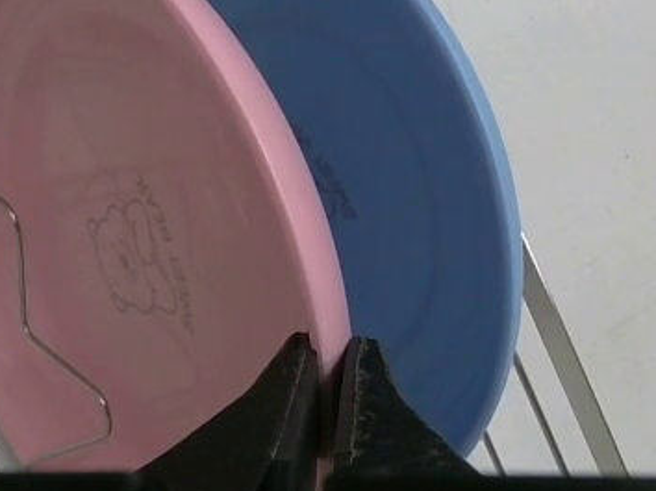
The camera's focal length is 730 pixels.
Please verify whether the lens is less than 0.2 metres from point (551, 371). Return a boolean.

False

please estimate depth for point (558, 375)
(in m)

0.437 metres.

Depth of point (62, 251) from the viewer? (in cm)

21.3 centimetres.

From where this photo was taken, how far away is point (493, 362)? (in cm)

17.5 centimetres.

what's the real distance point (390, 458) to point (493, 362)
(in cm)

9.9 centimetres.

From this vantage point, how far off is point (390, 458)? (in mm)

82 millimetres.

